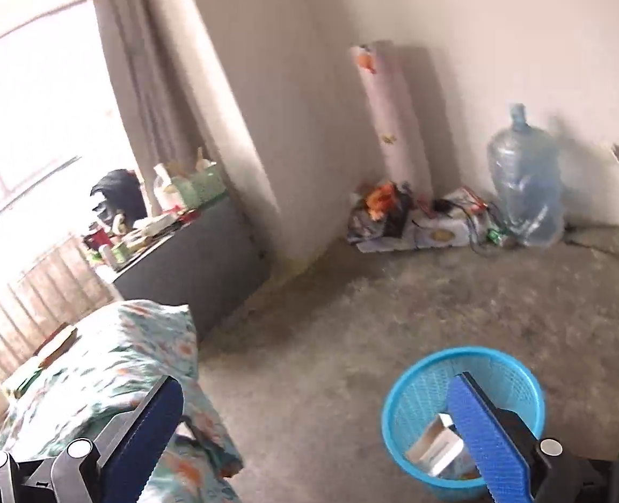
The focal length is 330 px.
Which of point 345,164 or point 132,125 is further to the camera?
point 345,164

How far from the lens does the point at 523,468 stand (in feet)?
0.170

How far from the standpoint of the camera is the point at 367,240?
4.171 feet

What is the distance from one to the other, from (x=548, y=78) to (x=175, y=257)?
152.3 cm

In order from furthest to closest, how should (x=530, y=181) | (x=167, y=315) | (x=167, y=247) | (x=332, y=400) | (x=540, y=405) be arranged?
(x=167, y=247) > (x=530, y=181) > (x=332, y=400) > (x=167, y=315) > (x=540, y=405)

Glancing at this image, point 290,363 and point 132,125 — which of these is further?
point 132,125

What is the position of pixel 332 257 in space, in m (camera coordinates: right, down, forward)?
(0.100, 0.025, 1.425)

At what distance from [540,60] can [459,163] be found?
0.603 metres

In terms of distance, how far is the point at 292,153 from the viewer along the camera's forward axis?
1346 mm

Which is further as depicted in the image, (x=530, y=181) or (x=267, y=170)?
(x=267, y=170)

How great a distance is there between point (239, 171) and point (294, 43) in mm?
646

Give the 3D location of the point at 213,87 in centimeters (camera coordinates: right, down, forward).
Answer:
(-38.0, -66.6, 116.8)

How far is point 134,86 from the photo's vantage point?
119.8 cm

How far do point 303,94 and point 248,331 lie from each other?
1.023 metres

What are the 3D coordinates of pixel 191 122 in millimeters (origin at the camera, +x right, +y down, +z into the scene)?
(-542, -606, 1379)

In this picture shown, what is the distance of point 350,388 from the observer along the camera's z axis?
0.791 m

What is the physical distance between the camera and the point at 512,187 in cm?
96.5

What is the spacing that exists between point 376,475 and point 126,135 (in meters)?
1.512

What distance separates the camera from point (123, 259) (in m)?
1.101

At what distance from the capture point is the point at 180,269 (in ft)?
3.816

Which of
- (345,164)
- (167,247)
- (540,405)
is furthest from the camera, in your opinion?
(345,164)

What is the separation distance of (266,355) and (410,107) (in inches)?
42.35

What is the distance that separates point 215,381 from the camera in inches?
38.80
